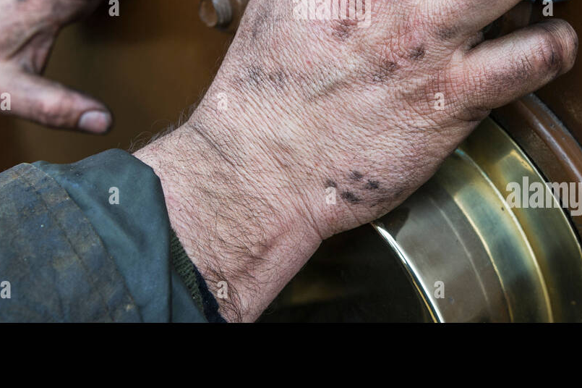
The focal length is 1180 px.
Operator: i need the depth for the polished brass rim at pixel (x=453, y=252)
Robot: About 49.1 centimeters
